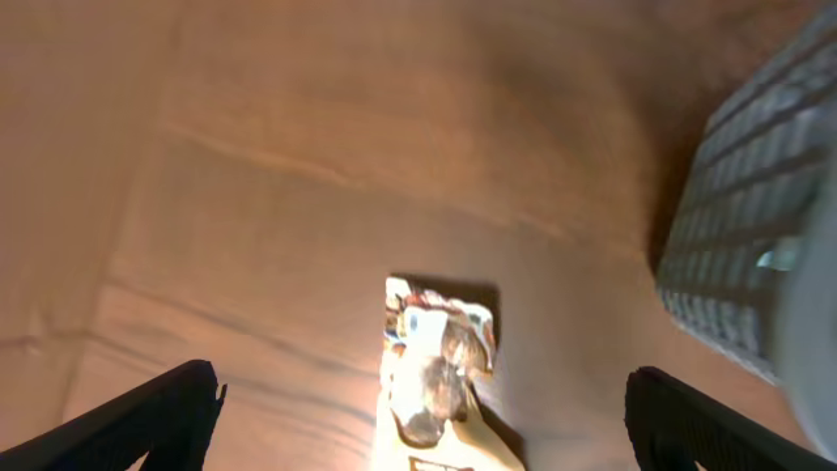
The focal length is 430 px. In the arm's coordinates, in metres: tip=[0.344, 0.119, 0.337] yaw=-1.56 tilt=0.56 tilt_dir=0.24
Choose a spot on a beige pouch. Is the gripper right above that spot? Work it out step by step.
Beige pouch: at (438, 353)
Going straight down, the gripper lands at: (466, 302)
Offset right in the picture ≈ -0.026 m
Offset up in the picture ≈ -0.049 m
Picture right, in the arm's axes = (cos(yaw), sin(yaw)) = (cos(-1.56), sin(-1.56)) = (0.011, -1.000)
Picture up, in the arm's axes = (-sin(yaw), cos(yaw)) = (1.000, 0.011)
Move = offset right × picture right + offset up × picture up = -0.026 × (0.011, -1.000) + (-0.049) × (1.000, 0.011) = (-0.049, 0.025) m
New position = tip + move = (0.344, 0.119) + (-0.049, 0.025) = (0.295, 0.144) m
Length of the move = √((-0.049)² + 0.025²) = 0.055 m
Lined up (within 0.02 m)? 0.055 ≥ 0.02, so no
